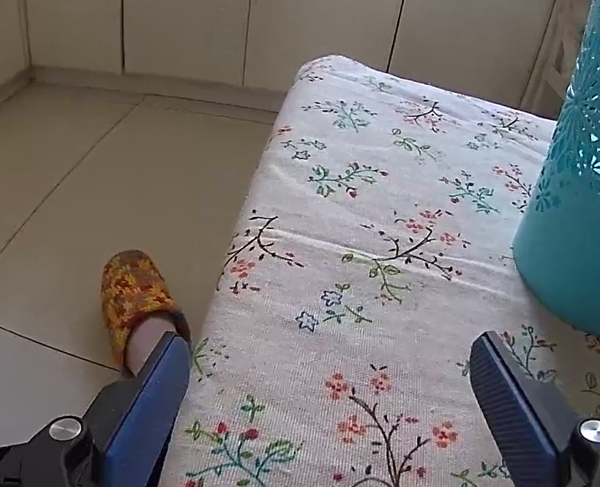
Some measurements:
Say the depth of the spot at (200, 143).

1.077m.

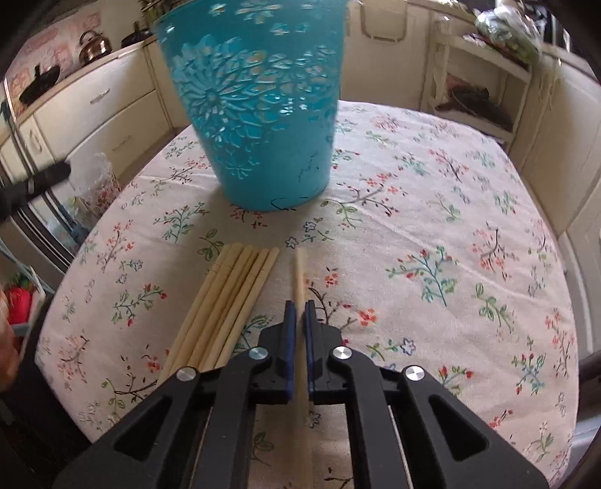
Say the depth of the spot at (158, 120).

1.098m.

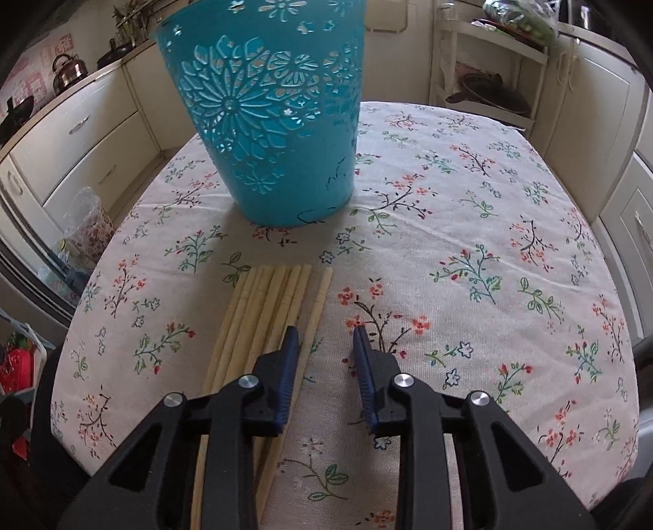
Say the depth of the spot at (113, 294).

0.156m.

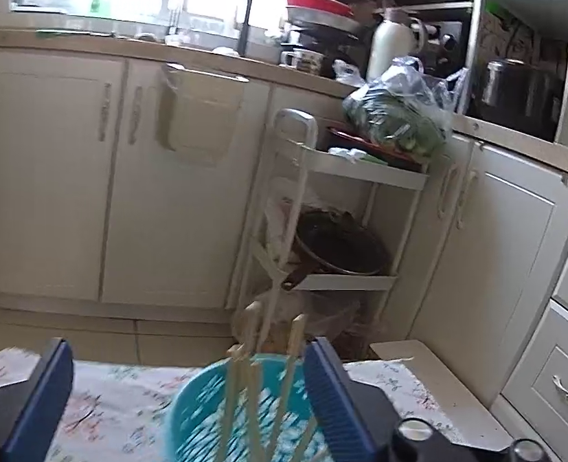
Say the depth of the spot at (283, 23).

1.537m.

